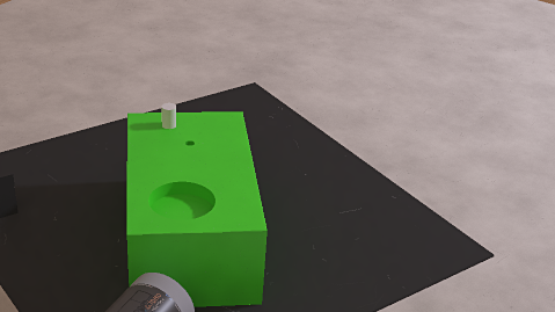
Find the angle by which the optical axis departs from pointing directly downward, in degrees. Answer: 58
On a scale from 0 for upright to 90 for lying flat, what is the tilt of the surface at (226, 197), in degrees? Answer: 90
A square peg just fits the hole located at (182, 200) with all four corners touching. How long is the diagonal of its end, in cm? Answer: 5.3
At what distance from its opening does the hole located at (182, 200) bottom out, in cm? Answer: 1.2
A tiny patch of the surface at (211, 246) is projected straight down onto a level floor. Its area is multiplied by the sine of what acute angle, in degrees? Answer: 0
